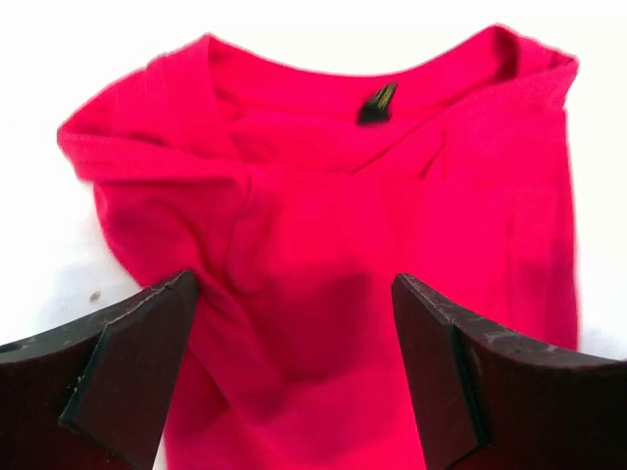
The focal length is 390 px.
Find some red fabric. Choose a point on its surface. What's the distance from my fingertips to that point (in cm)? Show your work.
Where the fingertips would meet: pixel (292, 282), depth: about 14.9 cm
Red fabric: pixel (231, 165), depth: about 15.0 cm
Ahead = object depth - fingertip depth = 15.0 - 14.9 = 0.1 cm
Right of the fingertips: about -2.4 cm
Down from the fingertips: about -4.5 cm
Straight-line distance = sqrt(ahead^2 + right^2 + down^2) = sqrt(0.1^2 + (-2.4)^2 + (-4.5)^2) = 5.1 cm
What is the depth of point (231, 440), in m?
0.155
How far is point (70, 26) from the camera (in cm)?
15.2
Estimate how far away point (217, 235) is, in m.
0.154
